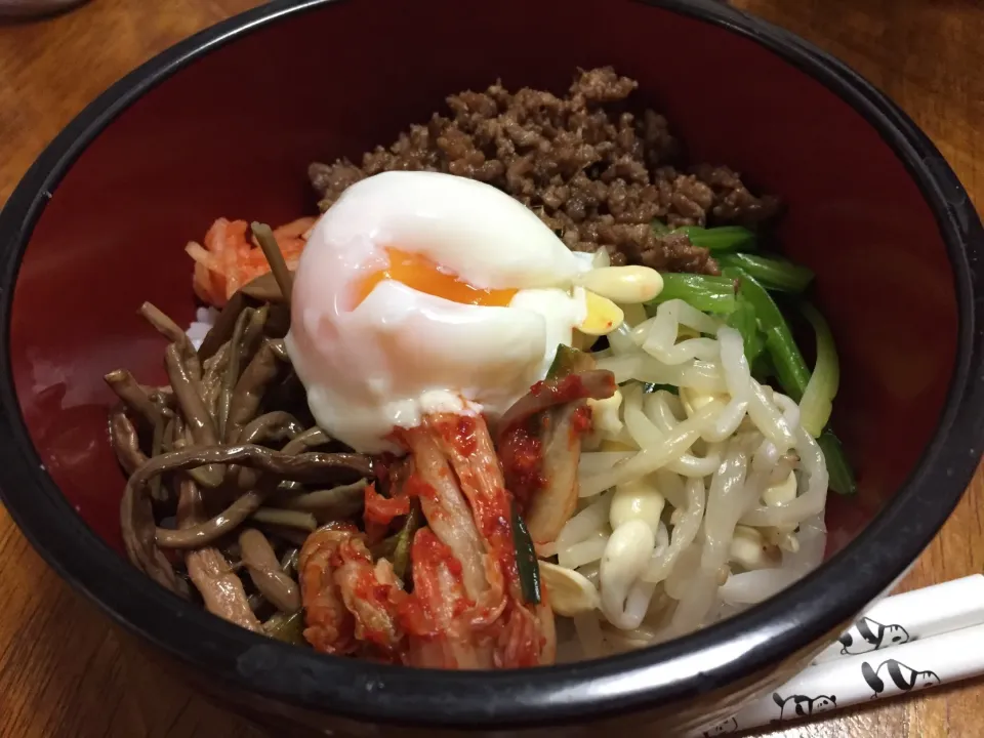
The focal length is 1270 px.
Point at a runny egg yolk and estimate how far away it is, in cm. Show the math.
Position in the image: (429, 282)
Edges: (364, 276), (514, 294)
Size in pixels = sqrt((514 - 364)**2 + (294 - 276)**2) = 151 px
Physical size ~ 2.5 cm
Depth = focal length * physical size / size in pixels = 1270 * 2.5 / 151 = 21.0 cm
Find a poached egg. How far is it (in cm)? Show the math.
Position in the image: (427, 303)
Edges: (292, 362), (590, 254)
Size in pixels = sqrt((590 - 292)**2 + (362 - 254)**2) = 317 px
Physical size ~ 5.3 cm
Depth = focal length * physical size / size in pixels = 1270 * 5.3 / 317 = 21.2 cm
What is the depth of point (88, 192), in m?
0.215
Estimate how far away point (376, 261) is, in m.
0.210
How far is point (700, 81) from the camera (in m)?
0.234
